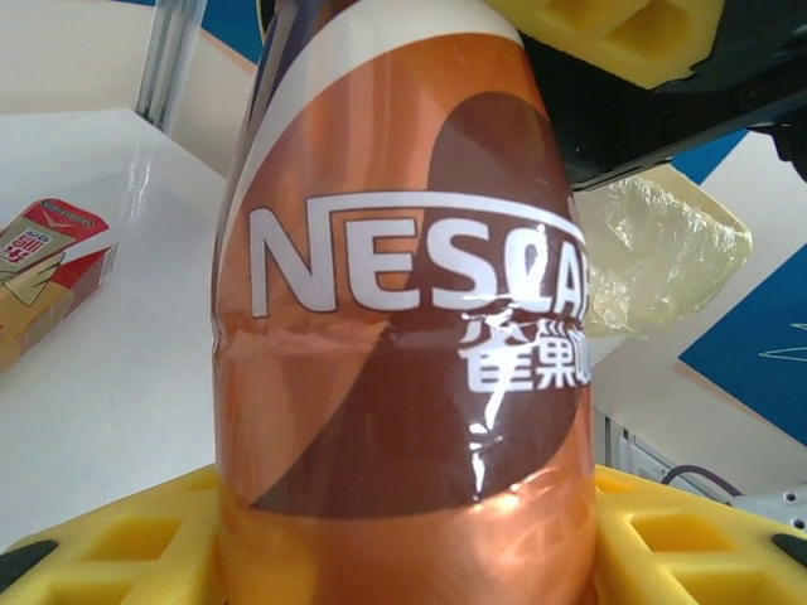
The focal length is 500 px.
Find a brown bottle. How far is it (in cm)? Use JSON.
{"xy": [401, 276], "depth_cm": 5.7}
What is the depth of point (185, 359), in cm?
40.7
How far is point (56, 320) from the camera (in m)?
0.347
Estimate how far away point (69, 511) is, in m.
0.287
